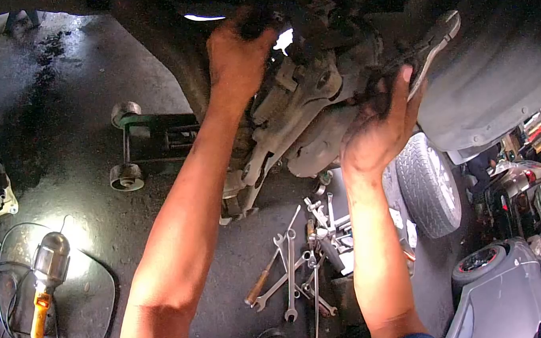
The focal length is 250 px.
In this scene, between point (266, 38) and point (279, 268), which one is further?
point (279, 268)

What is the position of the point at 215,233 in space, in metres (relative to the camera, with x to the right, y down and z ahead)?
(-0.062, 0.076, 0.276)

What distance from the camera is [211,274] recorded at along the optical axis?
0.625m

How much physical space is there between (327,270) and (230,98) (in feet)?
2.552

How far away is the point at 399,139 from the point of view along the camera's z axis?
207 mm

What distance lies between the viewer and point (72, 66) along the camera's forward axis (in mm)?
620

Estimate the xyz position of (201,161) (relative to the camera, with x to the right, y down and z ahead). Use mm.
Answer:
(-74, -8, 258)

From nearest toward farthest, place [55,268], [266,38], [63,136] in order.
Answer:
[266,38] → [55,268] → [63,136]

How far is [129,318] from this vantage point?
0.637 feet

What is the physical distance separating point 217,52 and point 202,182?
0.482ft

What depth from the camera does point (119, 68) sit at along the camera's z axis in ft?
2.415

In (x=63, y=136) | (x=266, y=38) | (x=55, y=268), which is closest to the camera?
(x=266, y=38)

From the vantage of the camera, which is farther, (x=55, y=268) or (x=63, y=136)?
(x=63, y=136)

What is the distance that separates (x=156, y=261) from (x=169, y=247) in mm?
23

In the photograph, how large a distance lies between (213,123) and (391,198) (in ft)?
4.465

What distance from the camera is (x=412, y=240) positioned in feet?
4.109

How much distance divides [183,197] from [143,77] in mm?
757

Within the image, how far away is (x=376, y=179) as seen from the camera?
0.250m

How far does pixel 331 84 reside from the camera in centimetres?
22.1

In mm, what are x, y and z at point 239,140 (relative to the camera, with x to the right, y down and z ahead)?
(-46, -43, 372)

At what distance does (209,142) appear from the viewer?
0.848ft

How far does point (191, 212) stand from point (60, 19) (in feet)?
3.985
